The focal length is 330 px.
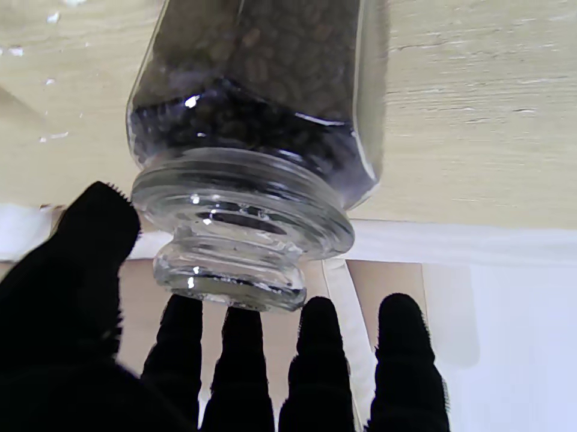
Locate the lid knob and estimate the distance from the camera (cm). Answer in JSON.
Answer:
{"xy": [229, 272], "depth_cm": 11.2}

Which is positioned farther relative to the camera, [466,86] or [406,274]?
[406,274]

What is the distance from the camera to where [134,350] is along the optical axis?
1.498 feet

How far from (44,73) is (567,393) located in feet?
1.93

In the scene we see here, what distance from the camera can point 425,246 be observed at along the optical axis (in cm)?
44.1

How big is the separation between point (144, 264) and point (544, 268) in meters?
0.55

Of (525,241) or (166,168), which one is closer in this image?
(166,168)

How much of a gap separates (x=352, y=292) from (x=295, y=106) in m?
0.36

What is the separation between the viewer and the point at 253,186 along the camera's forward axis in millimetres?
102

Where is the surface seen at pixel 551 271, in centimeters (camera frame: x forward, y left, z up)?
(40.2, -29.2, -6.3)

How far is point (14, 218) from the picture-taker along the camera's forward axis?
757mm

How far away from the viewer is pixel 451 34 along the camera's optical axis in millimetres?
210

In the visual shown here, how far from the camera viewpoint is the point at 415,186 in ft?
1.26

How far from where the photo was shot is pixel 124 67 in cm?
27.0

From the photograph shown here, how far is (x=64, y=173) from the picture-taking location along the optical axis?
0.49 m

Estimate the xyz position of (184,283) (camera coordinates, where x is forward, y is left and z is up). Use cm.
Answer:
(11.2, 3.7, -2.4)

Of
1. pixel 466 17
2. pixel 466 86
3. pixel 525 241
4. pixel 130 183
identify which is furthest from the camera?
pixel 130 183
